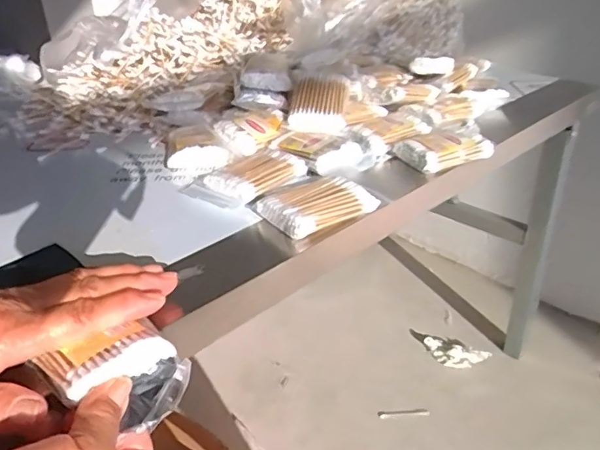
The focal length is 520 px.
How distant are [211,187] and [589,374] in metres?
0.729

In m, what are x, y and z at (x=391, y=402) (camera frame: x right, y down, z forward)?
(0.144, 0.279, 0.820)

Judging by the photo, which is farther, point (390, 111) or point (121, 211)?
point (390, 111)

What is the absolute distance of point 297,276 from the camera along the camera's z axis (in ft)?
1.203

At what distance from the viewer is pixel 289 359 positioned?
0.918m

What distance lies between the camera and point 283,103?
1.854 feet

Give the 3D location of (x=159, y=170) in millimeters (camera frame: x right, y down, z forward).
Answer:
(-134, -52, 498)

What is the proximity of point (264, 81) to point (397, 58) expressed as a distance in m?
0.214

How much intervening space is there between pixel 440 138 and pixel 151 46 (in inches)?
17.14

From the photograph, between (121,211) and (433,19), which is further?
(433,19)

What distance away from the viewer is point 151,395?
0.873ft

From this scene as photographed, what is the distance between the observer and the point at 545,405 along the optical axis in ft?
2.638

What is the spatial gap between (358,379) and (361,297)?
21.8 cm

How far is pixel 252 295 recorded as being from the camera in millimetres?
351

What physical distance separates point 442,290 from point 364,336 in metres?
0.204

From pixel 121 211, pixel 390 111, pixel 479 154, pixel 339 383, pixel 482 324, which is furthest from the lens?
pixel 482 324

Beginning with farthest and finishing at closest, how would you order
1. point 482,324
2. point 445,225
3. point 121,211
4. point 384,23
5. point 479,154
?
point 445,225 > point 482,324 > point 384,23 > point 479,154 > point 121,211

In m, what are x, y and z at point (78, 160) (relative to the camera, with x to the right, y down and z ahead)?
(-0.270, -0.079, 0.636)

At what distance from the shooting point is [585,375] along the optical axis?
84.3 cm

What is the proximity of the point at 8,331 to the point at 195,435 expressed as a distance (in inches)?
16.47

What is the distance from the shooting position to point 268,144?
50.8 centimetres

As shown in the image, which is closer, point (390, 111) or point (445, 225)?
point (390, 111)

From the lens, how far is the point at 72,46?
0.810 m
